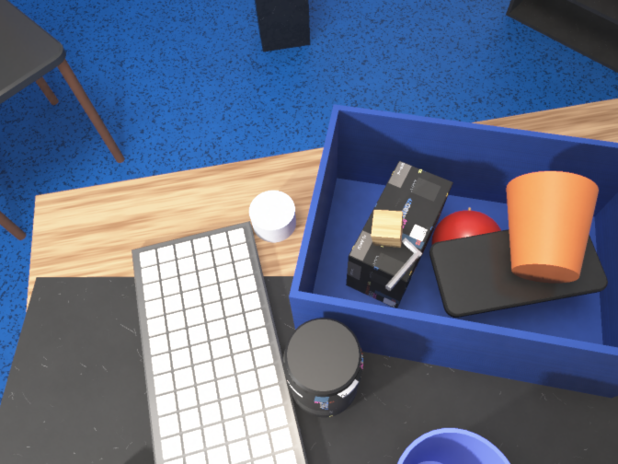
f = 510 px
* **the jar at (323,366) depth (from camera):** 38.4 centimetres
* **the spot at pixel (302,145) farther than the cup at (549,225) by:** 128.5 centimetres
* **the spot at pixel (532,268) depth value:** 41.5 centimetres
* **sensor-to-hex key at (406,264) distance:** 44.0 centimetres
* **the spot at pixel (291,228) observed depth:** 55.0 centimetres
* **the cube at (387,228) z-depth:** 43.9 centimetres
